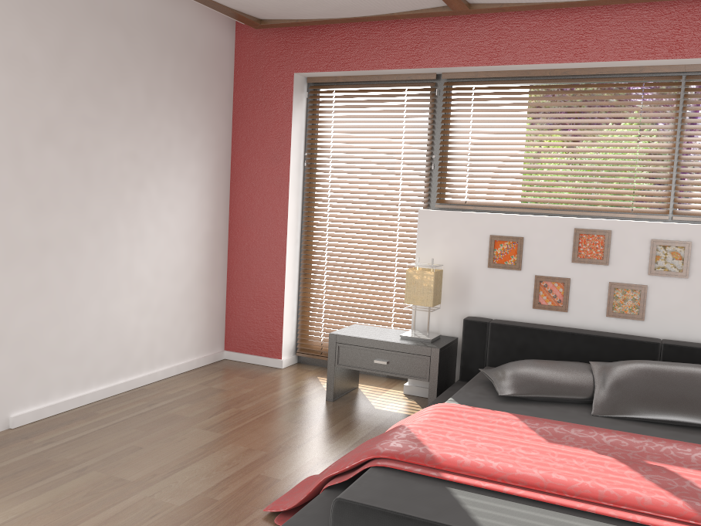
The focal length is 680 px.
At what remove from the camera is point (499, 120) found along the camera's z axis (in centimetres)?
441

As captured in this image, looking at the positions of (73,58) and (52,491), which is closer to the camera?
(52,491)

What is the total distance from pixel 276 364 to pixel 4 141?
2.43m

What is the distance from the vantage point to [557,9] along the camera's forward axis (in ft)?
13.3

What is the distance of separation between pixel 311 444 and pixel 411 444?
1071mm

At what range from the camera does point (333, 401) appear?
13.8ft

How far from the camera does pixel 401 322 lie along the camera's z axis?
15.6 feet

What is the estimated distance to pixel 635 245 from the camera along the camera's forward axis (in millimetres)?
3866

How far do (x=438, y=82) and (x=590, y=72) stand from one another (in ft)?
3.15

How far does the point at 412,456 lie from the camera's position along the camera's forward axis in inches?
95.0

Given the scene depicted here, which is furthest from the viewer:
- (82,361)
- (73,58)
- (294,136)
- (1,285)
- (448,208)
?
(294,136)

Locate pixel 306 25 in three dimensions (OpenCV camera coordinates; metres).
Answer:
(-0.30, -1.63, 4.72)

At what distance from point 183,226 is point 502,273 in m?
2.11

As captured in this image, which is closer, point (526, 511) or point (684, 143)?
point (526, 511)

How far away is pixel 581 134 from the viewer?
420cm

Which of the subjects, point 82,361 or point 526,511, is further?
point 82,361

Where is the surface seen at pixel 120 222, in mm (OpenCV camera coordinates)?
(-1367, -243, 4034)

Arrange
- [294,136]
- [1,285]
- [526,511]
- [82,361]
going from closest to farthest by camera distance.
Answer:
[526,511]
[1,285]
[82,361]
[294,136]

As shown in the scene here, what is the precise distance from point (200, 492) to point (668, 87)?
11.2 ft

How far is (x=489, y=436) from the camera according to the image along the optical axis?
8.70 feet

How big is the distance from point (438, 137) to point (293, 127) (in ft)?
3.37

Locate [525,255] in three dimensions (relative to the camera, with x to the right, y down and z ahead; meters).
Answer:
(1.04, -0.05, 4.12)

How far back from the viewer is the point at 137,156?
413 cm
